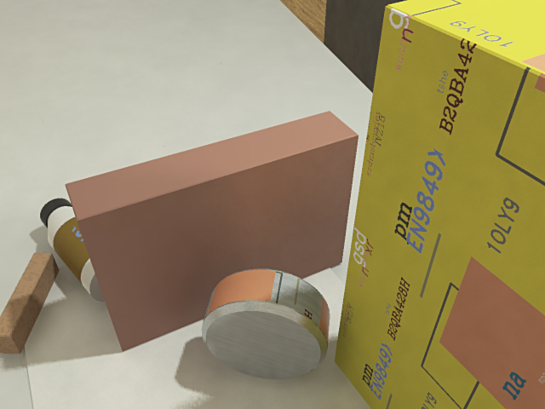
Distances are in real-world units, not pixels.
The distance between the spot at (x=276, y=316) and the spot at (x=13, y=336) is 20 cm.
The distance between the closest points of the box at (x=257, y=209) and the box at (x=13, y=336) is 6 cm.
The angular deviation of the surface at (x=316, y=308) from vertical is 39°.
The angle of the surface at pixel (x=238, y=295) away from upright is 66°.
